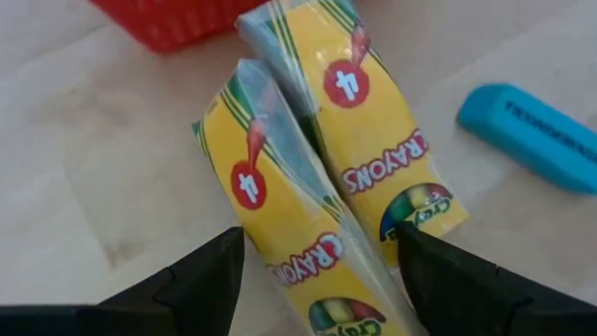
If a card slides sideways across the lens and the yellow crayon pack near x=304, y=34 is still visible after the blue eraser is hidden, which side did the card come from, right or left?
right

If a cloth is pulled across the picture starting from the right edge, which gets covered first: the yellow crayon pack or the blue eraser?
the blue eraser

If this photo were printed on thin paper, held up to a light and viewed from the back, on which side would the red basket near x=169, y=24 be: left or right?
right

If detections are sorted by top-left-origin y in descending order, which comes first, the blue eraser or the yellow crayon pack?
the blue eraser

